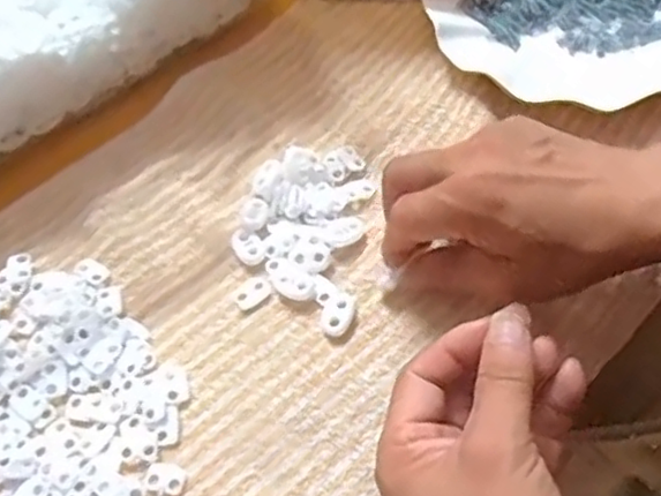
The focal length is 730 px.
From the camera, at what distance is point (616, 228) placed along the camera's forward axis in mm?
310

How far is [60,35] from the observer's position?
40.2cm

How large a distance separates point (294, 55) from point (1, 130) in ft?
0.57

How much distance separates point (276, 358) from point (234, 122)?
0.15 meters

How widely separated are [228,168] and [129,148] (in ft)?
0.20

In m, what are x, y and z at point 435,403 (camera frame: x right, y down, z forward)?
(0.044, 0.065, 0.312)

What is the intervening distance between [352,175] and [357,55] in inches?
3.52

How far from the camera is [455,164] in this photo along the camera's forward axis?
32.6 cm

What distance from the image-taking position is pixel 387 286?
380 millimetres

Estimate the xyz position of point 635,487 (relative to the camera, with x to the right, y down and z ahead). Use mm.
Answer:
(158, 124, 381)

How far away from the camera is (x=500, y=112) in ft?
1.37

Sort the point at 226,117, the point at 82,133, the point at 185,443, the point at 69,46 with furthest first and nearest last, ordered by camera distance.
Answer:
the point at 82,133 > the point at 226,117 > the point at 69,46 > the point at 185,443

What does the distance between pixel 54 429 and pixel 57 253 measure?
0.324ft

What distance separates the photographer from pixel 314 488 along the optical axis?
0.35 m

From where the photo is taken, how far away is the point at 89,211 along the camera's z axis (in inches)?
16.54

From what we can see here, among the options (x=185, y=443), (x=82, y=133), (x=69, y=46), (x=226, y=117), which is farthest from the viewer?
(x=82, y=133)

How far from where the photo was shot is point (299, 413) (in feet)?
1.19

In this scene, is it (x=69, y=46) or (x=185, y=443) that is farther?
(x=69, y=46)

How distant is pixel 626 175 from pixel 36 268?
30.9 cm

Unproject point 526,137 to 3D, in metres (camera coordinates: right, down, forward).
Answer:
(0.091, -0.051, 0.334)

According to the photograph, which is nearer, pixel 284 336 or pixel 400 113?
pixel 284 336

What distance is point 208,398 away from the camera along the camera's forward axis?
0.37 metres

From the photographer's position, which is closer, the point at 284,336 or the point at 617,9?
the point at 284,336
